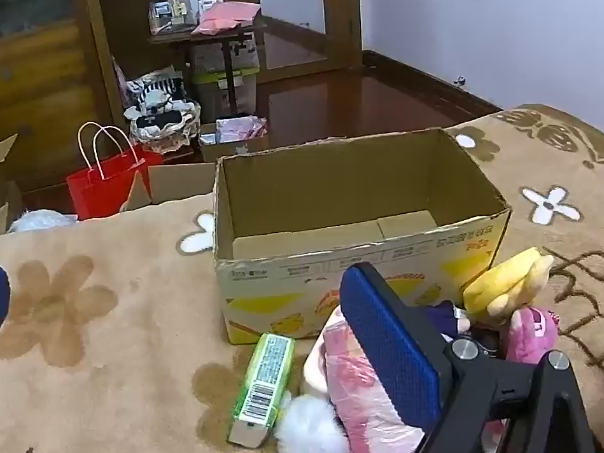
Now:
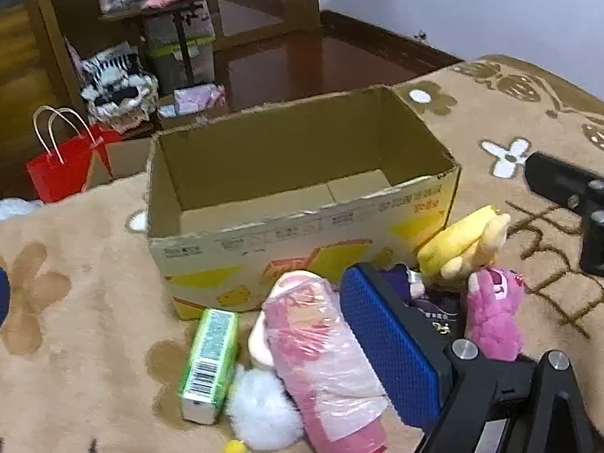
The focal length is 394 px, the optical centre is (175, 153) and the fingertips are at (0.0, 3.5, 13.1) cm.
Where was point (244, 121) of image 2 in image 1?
[307, 152]
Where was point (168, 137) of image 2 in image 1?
[232, 162]
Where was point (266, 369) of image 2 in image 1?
[319, 395]
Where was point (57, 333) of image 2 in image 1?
[100, 348]
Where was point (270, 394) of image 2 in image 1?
[322, 420]
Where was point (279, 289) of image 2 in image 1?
[337, 318]
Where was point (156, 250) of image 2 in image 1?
[223, 272]
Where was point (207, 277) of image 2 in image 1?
[264, 302]
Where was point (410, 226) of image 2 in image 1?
[459, 264]
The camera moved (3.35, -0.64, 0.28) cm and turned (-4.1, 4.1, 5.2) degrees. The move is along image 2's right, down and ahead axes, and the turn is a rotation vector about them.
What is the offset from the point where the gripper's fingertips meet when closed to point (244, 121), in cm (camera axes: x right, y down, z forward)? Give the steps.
Match in image 1: (307, 152)
Lens distortion: too large to triangulate
Estimated depth ≈ 37.3 cm
Right of the camera = (x - centre x) × depth / focal length = (244 - 175) × 37.3 / 394 = 6.5 cm
Down from the camera = (y - centre y) × depth / focal length = (121 - 153) × 37.3 / 394 = -3.0 cm
Offset = (right, down, depth) - fingertips = (6.5, -3.0, 37.3) - (0.0, 3.5, 13.1) = (6.5, -6.5, 24.2) cm
Would the fingertips close on that exact spot? no
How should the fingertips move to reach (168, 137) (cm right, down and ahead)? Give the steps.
Match in image 1: (232, 162)
Lens distortion: small
With the camera's turn undone = (232, 162) rotated by (4.1, -4.1, -5.2) degrees = (203, 130)
Disparity in x = 203 - 168 = 35 px
Pixels from centre = 203 - 175 = 28 px
Depth = (focal length × move right - pixels from centre × move ahead) / disparity = (394 × 3.35 - 28 × 0.28) / 35 = (1319.9 - 7.84) / 35 = 1312.06 / 35 = 37.5 cm
Right of the camera = (x - centre x) × depth / focal length = (168 - 175) × 37.5 / 394 = -0.7 cm
Down from the camera = (y - centre y) × depth / focal length = (137 - 153) × 37.5 / 394 = -1.5 cm
Offset = (right, down, depth) - fingertips = (-0.7, -1.5, 37.5) - (0.0, 3.5, 13.1) = (-0.7, -5.0, 24.4) cm
Would the fingertips close on that exact spot? no
